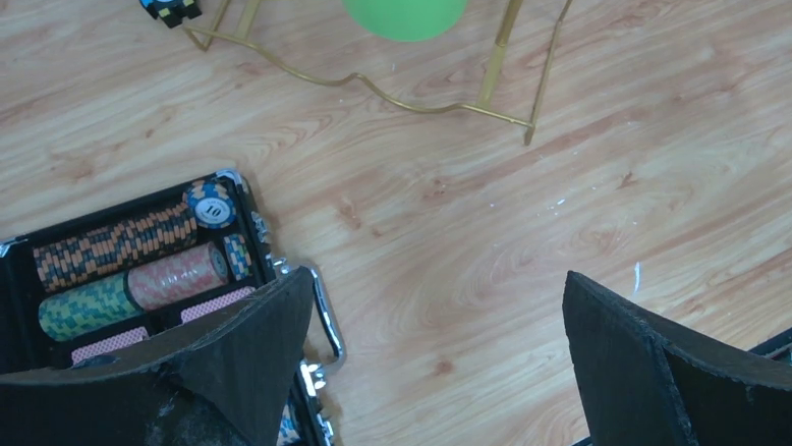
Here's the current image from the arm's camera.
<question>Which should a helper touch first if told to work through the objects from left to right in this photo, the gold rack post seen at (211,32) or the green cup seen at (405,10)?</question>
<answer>the gold rack post</answer>
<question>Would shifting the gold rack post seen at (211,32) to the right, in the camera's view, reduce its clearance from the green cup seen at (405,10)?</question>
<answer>yes</answer>
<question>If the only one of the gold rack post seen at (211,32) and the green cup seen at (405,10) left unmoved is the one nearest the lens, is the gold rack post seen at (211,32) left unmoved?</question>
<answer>no</answer>
